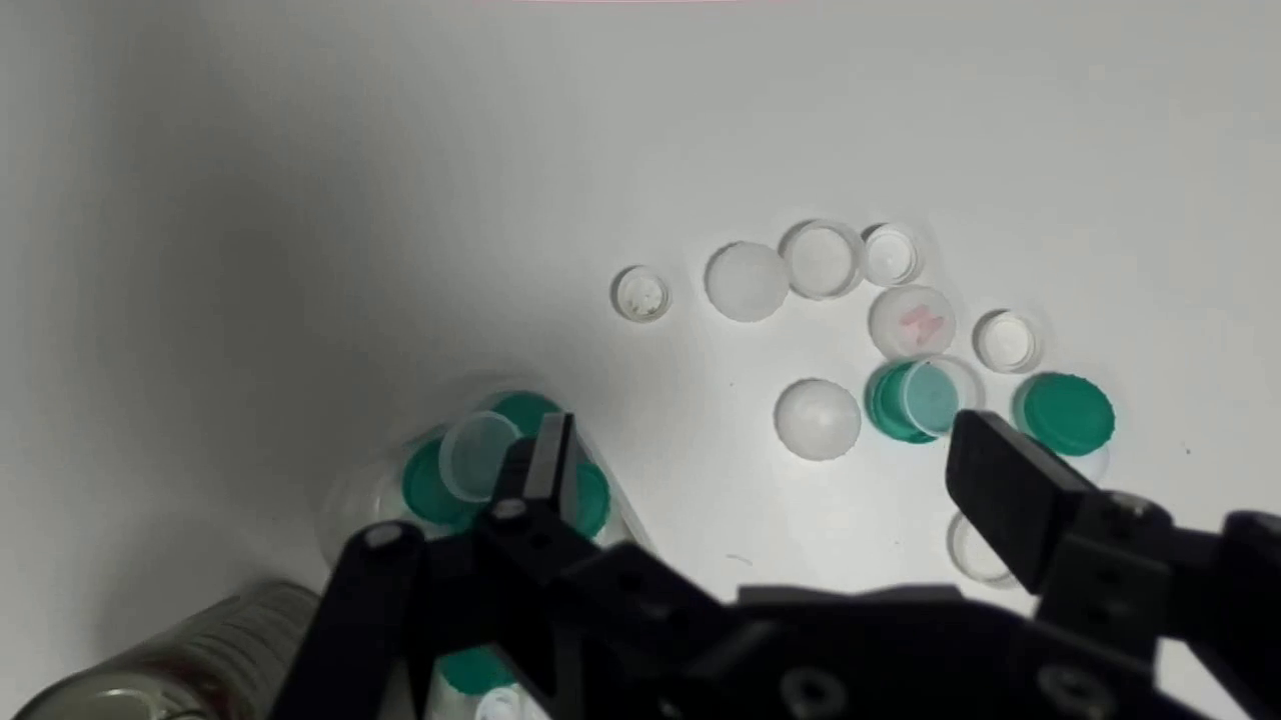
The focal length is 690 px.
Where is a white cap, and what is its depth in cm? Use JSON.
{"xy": [817, 418], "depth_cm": 33.5}
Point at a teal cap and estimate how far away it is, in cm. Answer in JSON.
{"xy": [1068, 412], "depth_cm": 33.9}
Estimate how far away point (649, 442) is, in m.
0.338
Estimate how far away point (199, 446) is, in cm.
32.7
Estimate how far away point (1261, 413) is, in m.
0.358
